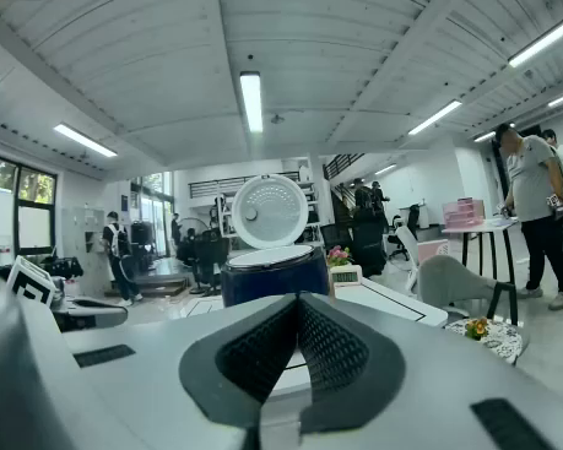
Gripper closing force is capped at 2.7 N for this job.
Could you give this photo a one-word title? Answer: Workspace
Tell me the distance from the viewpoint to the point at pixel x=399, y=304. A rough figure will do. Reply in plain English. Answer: Somewhere near 47 cm.
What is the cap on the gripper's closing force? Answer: 2.7 N
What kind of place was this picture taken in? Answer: It was taken inside a bright, open room with white walls, long ceiling lights and several people around.
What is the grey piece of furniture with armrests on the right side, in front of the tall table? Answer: Chair
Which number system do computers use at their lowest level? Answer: Binary, or base two
